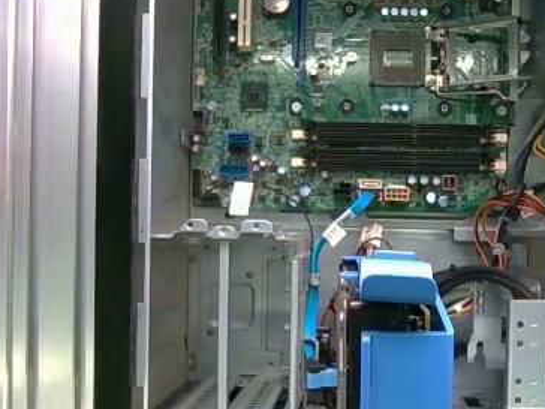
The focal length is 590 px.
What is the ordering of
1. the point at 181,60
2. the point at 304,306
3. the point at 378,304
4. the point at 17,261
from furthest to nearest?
the point at 17,261
the point at 181,60
the point at 304,306
the point at 378,304

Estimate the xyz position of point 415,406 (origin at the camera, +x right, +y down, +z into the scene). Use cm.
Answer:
(3.0, 4.3, 12.2)

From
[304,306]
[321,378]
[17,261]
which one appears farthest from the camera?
[17,261]

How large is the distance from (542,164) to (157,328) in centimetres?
30.7

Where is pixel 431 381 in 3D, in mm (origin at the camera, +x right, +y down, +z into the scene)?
(34, 38, 122)

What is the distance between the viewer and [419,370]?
0.122 meters

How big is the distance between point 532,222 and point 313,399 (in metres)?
0.200

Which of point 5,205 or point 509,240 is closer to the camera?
point 509,240

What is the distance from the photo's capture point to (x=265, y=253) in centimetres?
47.4

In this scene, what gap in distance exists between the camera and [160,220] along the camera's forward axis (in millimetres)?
332

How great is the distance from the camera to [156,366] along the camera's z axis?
38.0 cm

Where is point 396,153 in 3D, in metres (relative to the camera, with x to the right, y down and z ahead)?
(0.093, -0.038, 0.443)

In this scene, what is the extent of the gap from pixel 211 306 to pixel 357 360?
0.358 meters

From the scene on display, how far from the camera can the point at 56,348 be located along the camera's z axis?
19.74 inches

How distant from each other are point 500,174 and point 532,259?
89mm

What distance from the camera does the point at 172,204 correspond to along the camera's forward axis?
1.447ft

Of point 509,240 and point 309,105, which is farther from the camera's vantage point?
point 309,105

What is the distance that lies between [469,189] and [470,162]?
0.021m

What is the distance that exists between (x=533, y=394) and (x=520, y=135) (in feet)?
0.726

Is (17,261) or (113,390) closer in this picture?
(113,390)

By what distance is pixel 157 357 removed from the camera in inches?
15.24

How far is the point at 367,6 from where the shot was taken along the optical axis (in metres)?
0.456

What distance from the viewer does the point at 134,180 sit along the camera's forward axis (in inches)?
12.53
